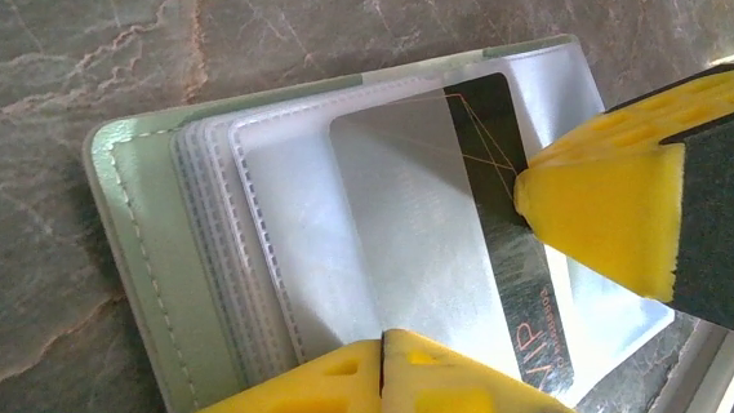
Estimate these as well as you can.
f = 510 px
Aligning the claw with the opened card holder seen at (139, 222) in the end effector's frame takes 3.9 cm left and 3.1 cm up.
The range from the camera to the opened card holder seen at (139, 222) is 7.8 cm.
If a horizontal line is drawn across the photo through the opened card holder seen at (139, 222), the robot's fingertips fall below it.
